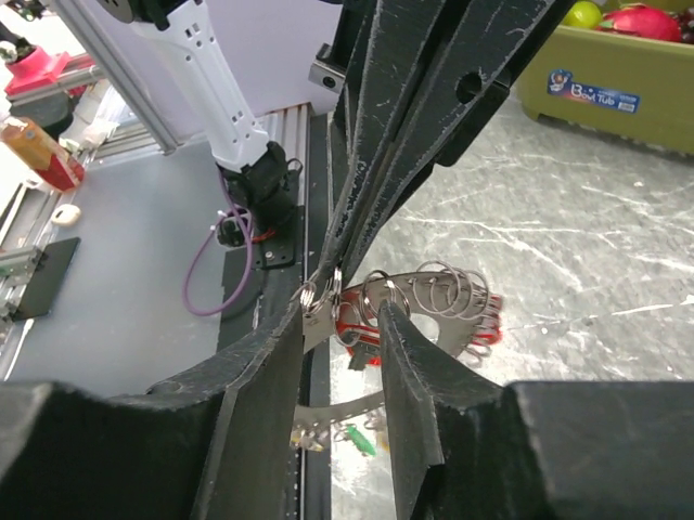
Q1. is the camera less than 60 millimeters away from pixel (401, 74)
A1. no

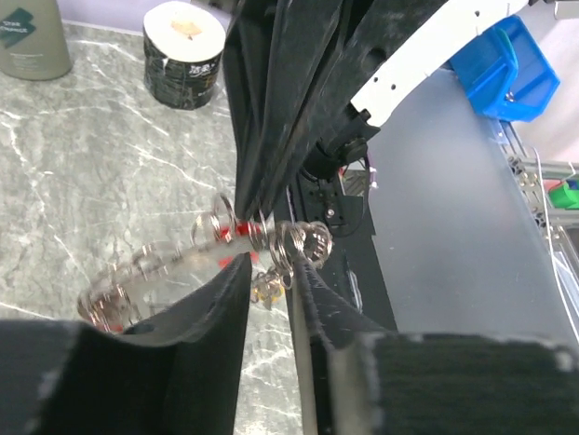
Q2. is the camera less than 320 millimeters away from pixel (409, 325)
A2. no

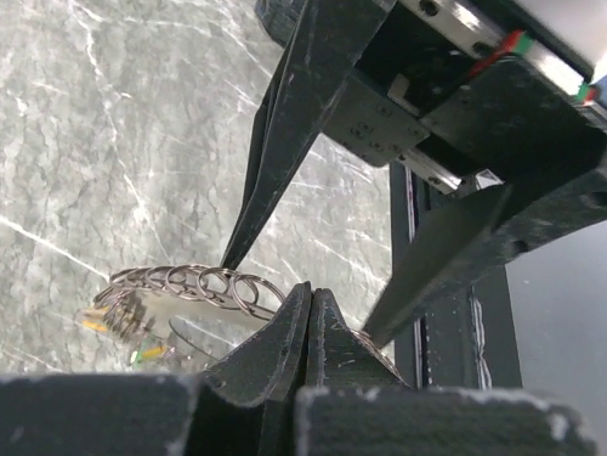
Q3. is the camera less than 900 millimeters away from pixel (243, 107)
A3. yes

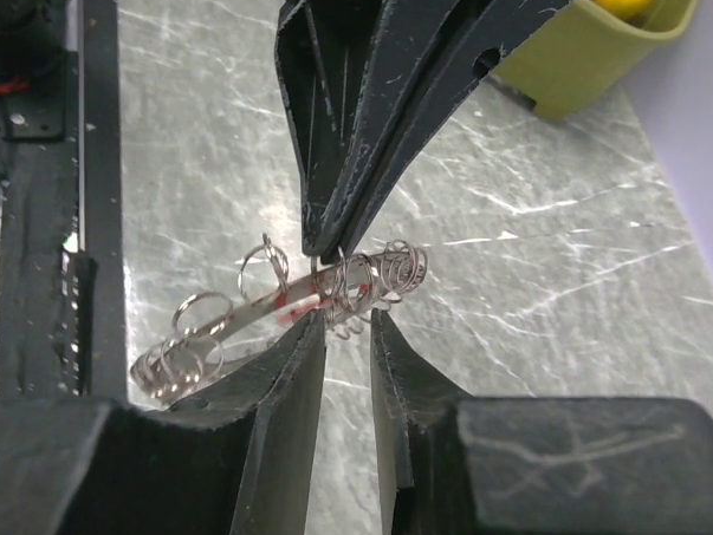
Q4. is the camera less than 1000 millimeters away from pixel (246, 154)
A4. yes

